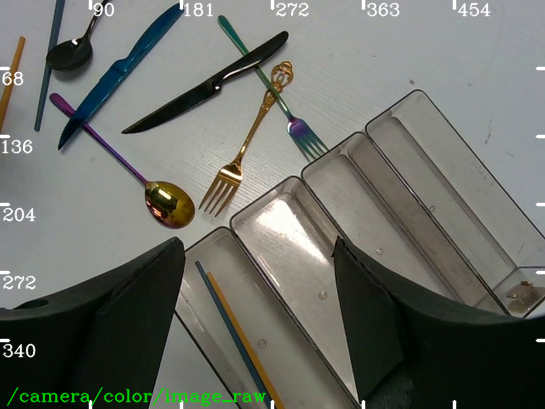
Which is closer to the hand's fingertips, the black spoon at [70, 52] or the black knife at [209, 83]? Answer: black knife
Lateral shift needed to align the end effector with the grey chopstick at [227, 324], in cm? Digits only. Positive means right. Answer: -3.9
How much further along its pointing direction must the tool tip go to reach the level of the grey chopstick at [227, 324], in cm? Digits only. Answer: 4.0
